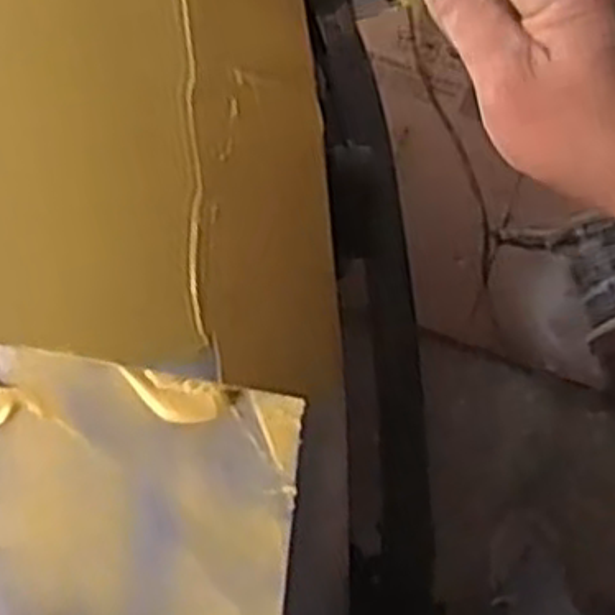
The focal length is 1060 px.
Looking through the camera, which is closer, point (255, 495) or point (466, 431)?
point (255, 495)

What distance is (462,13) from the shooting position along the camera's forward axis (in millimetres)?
417

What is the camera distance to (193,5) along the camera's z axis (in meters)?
0.45

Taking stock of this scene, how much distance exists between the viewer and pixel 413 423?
1018 mm

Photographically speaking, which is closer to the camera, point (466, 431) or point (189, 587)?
point (189, 587)

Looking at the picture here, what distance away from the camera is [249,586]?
0.28 m

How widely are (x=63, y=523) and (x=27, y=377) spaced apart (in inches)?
1.56

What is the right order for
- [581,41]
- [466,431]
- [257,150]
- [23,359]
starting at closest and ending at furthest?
[23,359], [581,41], [257,150], [466,431]

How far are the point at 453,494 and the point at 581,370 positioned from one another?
0.26 meters

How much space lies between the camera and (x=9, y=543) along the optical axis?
0.27 m

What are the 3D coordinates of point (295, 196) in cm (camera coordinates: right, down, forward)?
(-0.5, -5.0, 46.9)

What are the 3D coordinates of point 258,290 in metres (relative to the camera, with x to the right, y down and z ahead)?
(-0.020, -0.008, 0.445)

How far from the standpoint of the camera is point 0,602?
0.27 m

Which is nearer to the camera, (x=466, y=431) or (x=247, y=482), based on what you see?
(x=247, y=482)

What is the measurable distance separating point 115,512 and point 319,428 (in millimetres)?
194

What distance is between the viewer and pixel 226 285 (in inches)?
17.04

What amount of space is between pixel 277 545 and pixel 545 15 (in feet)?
0.75

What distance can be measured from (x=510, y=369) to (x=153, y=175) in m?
1.18

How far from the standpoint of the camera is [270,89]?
0.47 m

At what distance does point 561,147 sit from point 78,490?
0.23 meters

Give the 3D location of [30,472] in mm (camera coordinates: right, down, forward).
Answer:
(-66, 39, 264)

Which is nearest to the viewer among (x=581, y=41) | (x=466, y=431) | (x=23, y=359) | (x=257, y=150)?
(x=23, y=359)

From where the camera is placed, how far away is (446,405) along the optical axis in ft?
4.91
